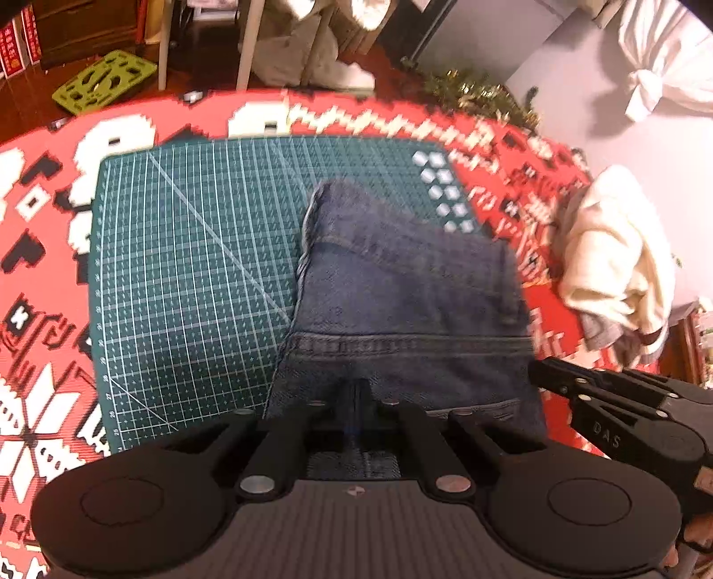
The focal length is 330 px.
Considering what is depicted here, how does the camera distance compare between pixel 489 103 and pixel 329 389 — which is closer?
pixel 329 389

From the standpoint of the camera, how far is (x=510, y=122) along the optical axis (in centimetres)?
116.4

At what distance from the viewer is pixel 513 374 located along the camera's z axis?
0.214 meters

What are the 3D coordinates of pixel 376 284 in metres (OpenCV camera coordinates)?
(0.011, -0.015, 0.187)

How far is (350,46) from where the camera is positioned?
1037 millimetres

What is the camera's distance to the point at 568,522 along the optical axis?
0.138 ft

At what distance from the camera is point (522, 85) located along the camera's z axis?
1.217 m

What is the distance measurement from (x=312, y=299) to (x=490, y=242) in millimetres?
146

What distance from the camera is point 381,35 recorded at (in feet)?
3.684

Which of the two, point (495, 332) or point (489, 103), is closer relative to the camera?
point (495, 332)

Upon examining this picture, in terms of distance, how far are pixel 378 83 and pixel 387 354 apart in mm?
1247

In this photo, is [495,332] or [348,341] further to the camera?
[495,332]

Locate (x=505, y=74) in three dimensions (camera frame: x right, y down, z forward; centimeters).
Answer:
(71.9, -115.2, 118.4)

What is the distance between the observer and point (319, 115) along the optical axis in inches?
9.88

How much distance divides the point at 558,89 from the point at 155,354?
170.3 cm

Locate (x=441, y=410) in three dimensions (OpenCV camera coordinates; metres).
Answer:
(0.049, 0.057, 0.180)

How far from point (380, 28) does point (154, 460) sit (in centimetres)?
150.1

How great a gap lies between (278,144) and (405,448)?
0.231m

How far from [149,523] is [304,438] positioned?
4.9 centimetres

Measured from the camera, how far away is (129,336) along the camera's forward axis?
0.157 m

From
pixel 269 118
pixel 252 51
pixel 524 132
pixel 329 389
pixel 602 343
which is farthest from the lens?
pixel 252 51

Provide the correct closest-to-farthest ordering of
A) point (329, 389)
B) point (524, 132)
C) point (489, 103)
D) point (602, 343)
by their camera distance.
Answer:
1. point (329, 389)
2. point (602, 343)
3. point (524, 132)
4. point (489, 103)

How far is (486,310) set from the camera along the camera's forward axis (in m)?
0.218
